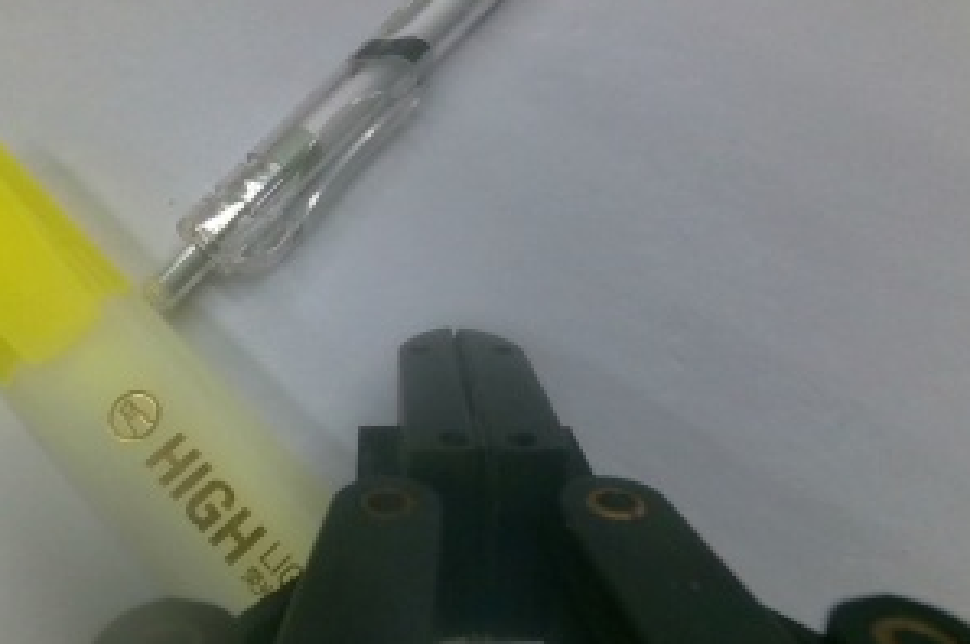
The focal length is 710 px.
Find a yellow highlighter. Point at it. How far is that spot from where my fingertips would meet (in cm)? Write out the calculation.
Where the fingertips would meet: at (448, 385), depth ≈ 11.2 cm
Yellow highlighter: at (170, 456), depth ≈ 9.5 cm
Ahead = object depth − fingertip depth = 9.5 − 11.2 = -1.7 cm
Right of the fingertips ≈ -3.9 cm
Down from the fingertips ≈ 0.9 cm
Straight-line distance = √(ahead² + right² + down²) = √((-1.7)² + (-3.9)² + 0.9²) = 4.3 cm
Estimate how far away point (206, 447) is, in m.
0.096
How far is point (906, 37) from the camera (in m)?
0.137
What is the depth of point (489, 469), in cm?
7.3
